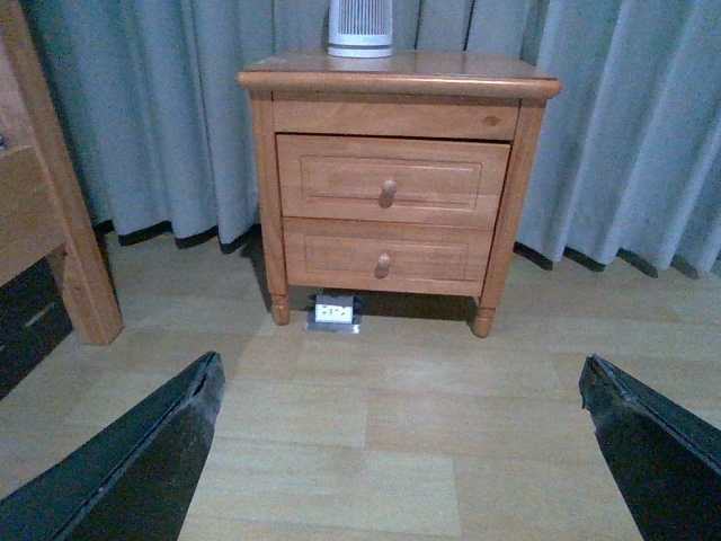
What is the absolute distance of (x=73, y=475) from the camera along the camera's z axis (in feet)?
0.21

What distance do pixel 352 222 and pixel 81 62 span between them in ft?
2.05

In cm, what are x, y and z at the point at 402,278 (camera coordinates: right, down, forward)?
(7.8, 0.4, 82.5)

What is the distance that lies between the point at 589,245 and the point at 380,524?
2.789ft

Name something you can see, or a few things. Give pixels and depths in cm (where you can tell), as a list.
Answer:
- white socket box (335, 312): 93.7 cm
- nightstand (394, 82)
- drawer (339, 179): 73.1 cm

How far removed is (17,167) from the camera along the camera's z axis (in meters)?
0.64

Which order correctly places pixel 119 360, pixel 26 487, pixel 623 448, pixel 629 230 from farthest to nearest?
1. pixel 629 230
2. pixel 119 360
3. pixel 623 448
4. pixel 26 487

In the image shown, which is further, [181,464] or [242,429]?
[242,429]

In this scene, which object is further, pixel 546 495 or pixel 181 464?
pixel 546 495

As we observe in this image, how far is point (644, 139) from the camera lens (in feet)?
2.97

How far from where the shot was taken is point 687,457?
0.238 ft

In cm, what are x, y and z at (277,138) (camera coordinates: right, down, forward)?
(-12.9, -21.8, 70.5)

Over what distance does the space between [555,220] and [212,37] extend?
2.748 ft

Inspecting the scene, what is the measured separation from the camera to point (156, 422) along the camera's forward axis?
7.6cm

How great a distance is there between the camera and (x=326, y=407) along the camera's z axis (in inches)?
29.97

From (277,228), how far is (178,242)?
57.5 centimetres

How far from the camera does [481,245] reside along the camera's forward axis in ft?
2.55

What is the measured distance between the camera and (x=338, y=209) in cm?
75.7
